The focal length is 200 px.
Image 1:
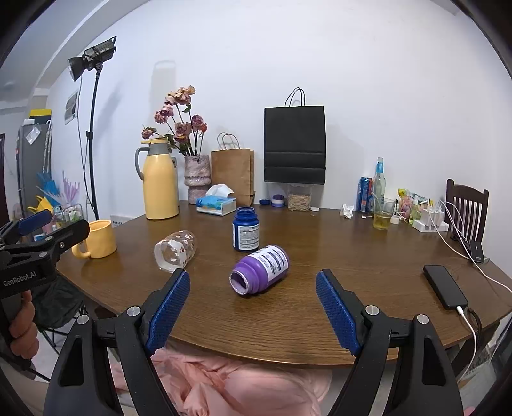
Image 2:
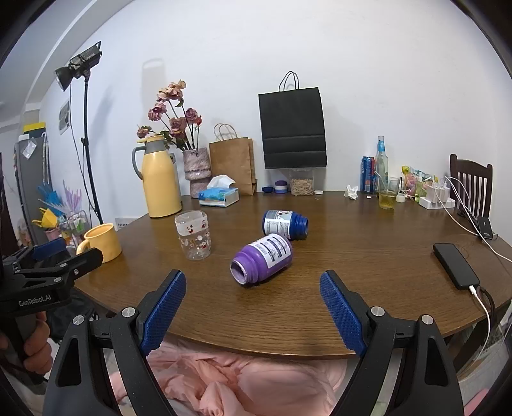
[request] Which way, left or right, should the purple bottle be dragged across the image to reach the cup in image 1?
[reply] Left.
